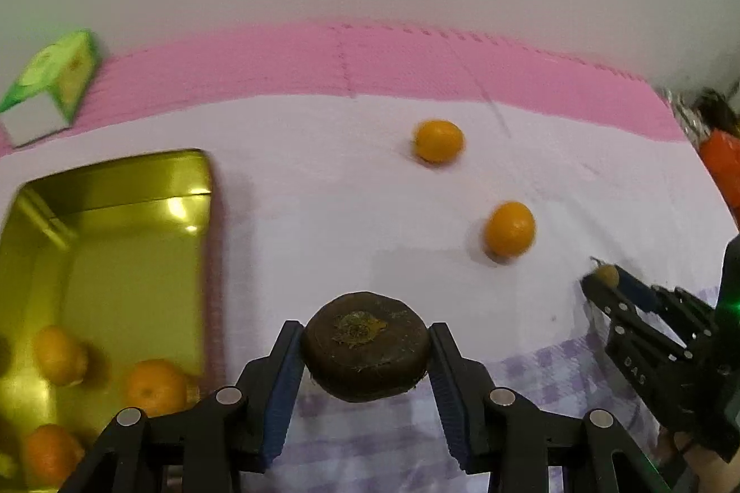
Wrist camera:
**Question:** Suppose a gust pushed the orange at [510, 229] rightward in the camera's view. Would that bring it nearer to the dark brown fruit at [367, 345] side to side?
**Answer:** No

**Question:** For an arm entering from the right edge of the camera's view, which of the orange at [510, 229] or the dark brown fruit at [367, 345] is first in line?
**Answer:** The orange

